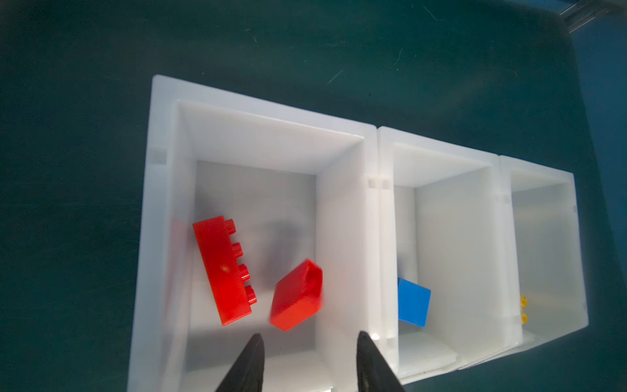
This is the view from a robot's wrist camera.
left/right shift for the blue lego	right 9.0 cm
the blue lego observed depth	18.9 cm
